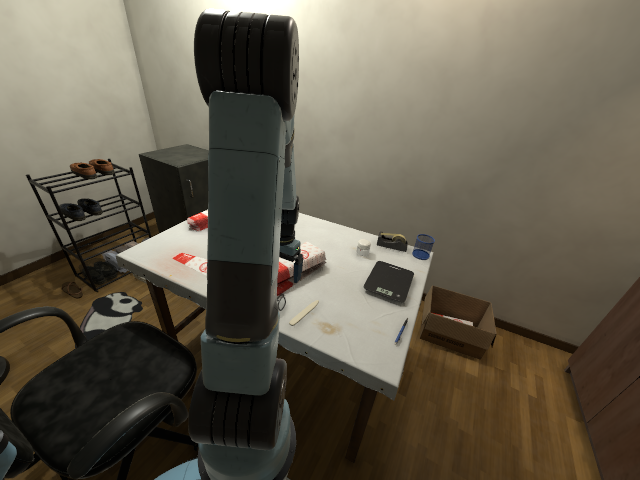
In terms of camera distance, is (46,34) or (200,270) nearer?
(200,270)

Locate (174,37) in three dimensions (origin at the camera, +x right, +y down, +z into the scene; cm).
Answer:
(-107.0, -148.9, 209.8)

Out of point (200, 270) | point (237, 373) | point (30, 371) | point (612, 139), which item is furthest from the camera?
point (30, 371)

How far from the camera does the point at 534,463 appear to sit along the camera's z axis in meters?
1.310

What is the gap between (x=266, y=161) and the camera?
1.132 ft

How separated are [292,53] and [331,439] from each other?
1.525 meters

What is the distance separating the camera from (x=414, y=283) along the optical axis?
3.972 feet

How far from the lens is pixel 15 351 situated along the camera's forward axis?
158.3cm

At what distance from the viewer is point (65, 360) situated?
107.4 centimetres

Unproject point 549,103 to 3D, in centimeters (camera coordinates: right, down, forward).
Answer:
(109.8, -65.3, 136.5)

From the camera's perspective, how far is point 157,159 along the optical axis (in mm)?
2052

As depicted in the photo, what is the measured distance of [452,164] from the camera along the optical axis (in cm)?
166.9

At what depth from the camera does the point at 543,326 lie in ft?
6.128

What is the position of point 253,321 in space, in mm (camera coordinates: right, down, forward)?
(-90, 110, 385)

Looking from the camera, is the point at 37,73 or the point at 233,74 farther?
the point at 37,73

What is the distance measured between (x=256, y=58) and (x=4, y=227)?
2611mm

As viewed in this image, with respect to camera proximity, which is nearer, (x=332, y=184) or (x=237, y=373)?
(x=237, y=373)

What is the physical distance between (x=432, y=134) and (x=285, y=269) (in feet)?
3.906

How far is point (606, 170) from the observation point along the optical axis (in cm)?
138.5

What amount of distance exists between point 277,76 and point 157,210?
239.5 centimetres

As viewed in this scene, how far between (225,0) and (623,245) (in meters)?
2.699

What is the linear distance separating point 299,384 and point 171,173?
5.353ft

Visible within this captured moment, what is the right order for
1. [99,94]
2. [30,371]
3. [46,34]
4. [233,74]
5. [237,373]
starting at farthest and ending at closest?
[99,94] > [46,34] > [30,371] > [237,373] > [233,74]
